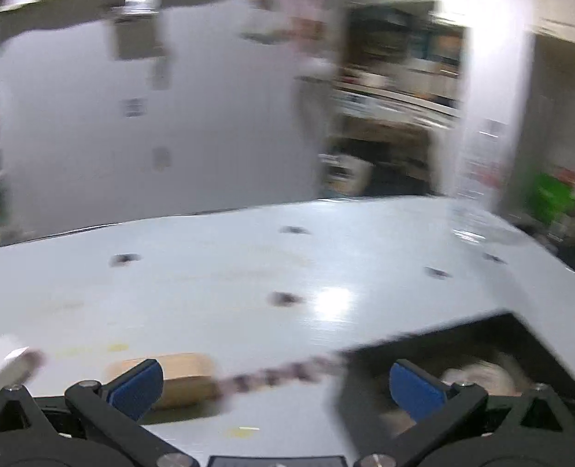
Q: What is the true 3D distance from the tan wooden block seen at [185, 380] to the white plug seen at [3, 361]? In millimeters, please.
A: 185
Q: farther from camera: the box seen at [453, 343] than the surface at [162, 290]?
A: no
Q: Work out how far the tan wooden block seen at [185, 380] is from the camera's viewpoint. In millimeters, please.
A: 229
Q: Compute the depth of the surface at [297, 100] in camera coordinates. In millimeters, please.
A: 1121
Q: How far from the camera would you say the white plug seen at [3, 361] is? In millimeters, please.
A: 218
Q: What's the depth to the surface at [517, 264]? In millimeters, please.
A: 525
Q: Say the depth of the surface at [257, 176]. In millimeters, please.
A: 1194
